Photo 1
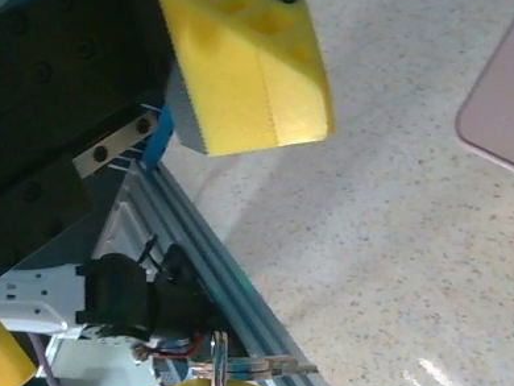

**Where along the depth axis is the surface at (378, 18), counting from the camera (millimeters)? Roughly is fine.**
approx. 474mm

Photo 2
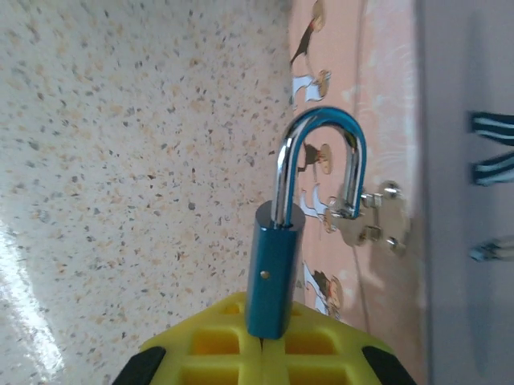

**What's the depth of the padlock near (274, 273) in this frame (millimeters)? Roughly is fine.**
approx. 62mm

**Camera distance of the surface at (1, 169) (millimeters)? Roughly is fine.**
approx. 127mm

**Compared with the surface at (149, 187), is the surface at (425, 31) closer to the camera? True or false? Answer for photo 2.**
true

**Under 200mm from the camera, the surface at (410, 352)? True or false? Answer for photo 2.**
true

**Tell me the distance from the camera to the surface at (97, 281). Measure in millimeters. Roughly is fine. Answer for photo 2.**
approx. 140mm

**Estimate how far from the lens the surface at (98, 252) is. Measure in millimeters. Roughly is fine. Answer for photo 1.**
approx. 853mm

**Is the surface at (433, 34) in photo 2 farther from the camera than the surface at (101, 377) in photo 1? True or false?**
false

